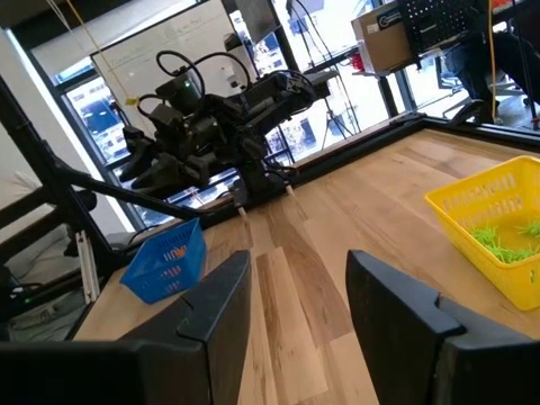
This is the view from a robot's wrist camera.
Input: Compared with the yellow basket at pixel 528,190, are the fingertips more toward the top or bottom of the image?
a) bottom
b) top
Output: a)
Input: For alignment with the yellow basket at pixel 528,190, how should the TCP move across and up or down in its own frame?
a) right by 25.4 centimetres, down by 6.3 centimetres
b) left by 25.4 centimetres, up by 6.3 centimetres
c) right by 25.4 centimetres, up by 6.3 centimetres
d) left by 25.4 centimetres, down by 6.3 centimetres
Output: a)
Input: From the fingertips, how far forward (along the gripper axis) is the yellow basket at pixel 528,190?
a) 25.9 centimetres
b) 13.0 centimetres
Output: a)
